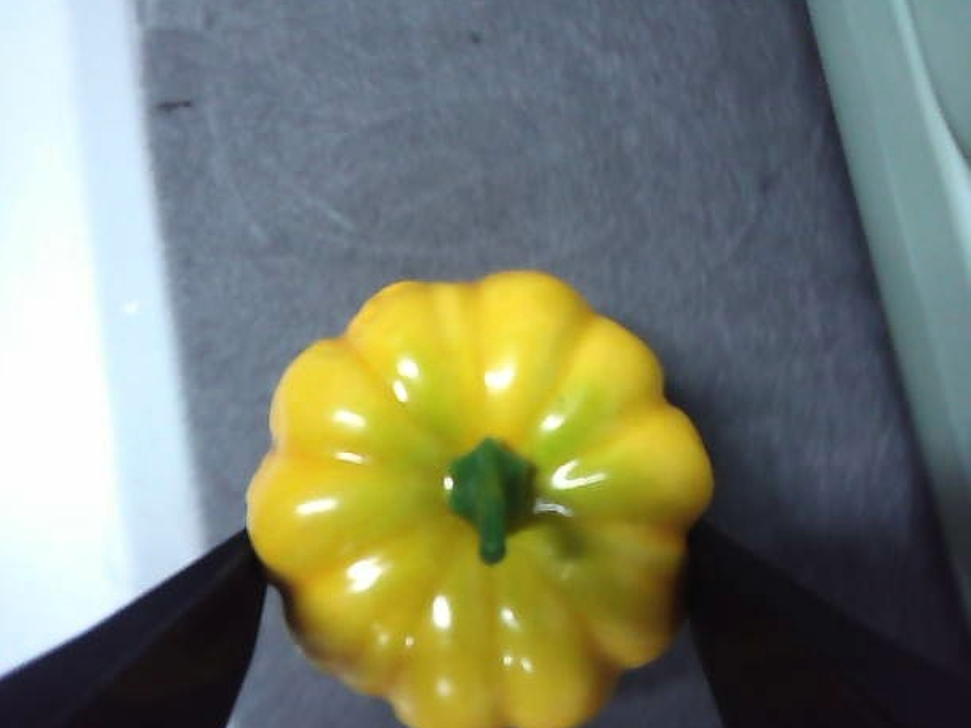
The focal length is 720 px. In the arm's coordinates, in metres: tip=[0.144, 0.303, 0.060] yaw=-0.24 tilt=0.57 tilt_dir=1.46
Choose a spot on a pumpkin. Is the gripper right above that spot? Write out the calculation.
Pumpkin: at (479, 501)
Where the gripper would land: (477, 547)
Offset right in the picture ≈ 0.002 m
Offset up in the picture ≈ 0.007 m
Picture right, in the arm's axes = (cos(yaw), sin(yaw)) = (cos(-0.24), sin(-0.24)) = (0.971, -0.238)
Picture up, in the arm's axes = (-sin(yaw), cos(yaw)) = (0.238, 0.971)
Move = offset right * picture right + offset up * picture up = 0.002 * (0.971, -0.238) + 0.007 * (0.238, 0.971) = (0.004, 0.006) m
Target = tip + move = (0.144, 0.303) + (0.004, 0.006) = (0.148, 0.309) m
Distance to move = sqrt(0.004^2 + 0.006^2) = 0.007 m
Lined up (within 0.02 m)? 0.007 < 0.02, so yes
